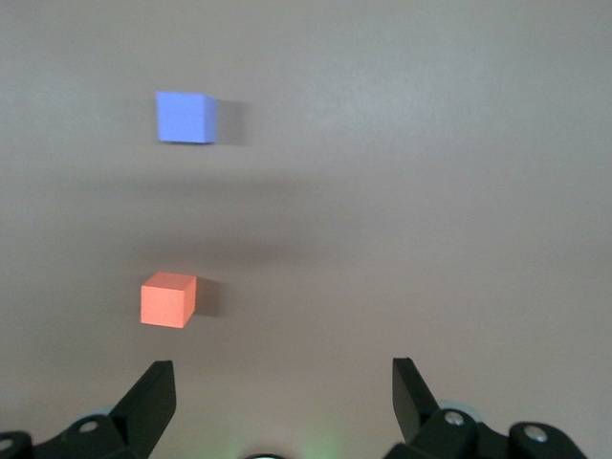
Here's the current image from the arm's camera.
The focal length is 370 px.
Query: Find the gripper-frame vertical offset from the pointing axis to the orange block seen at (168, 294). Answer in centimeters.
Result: down: 7.3
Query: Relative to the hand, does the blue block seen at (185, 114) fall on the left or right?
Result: left
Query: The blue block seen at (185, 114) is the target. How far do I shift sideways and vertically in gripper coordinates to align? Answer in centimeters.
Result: left: 14.1, up: 17.1
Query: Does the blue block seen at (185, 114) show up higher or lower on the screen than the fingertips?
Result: higher
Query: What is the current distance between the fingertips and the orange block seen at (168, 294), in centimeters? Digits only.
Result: 41.4
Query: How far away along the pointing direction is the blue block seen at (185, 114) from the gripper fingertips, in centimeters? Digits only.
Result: 32.5
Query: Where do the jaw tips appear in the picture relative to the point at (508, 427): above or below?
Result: above
